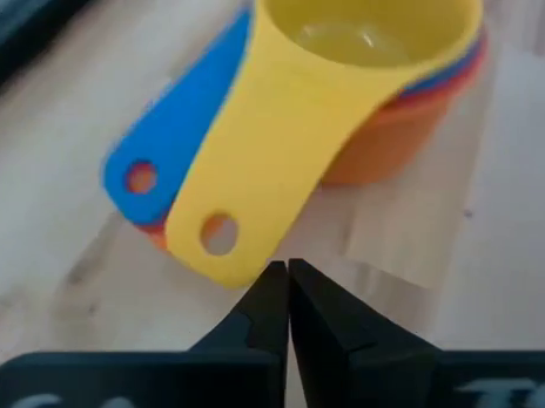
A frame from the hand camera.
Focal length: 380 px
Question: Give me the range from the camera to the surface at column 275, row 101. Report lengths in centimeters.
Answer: About 10.2 cm.

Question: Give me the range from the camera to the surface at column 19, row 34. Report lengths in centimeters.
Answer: About 18.8 cm.

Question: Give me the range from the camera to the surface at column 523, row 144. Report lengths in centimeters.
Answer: About 18.1 cm.

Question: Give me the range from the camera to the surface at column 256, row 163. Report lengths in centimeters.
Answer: About 9.8 cm.

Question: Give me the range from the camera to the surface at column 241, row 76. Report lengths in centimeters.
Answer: About 10.4 cm.

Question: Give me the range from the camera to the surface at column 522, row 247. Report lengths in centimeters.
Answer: About 15.5 cm.

